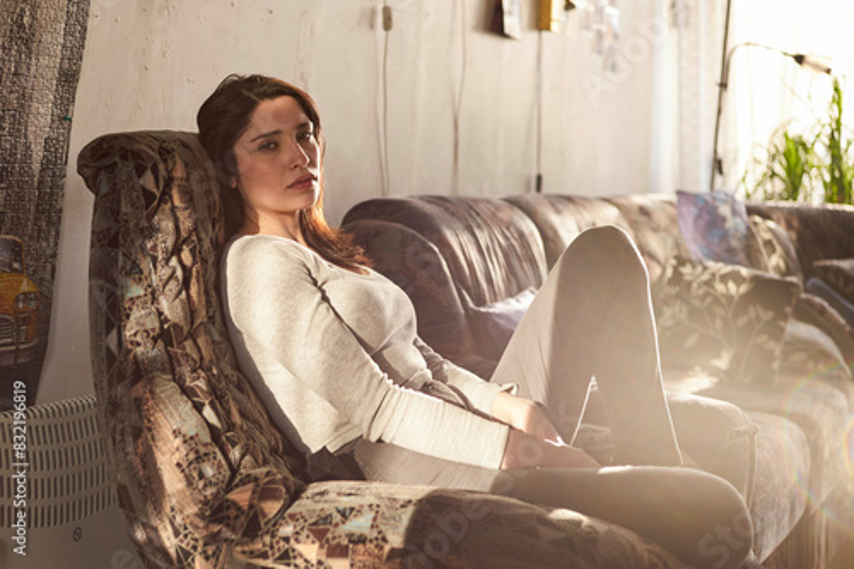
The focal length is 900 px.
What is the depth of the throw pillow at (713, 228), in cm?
308.8
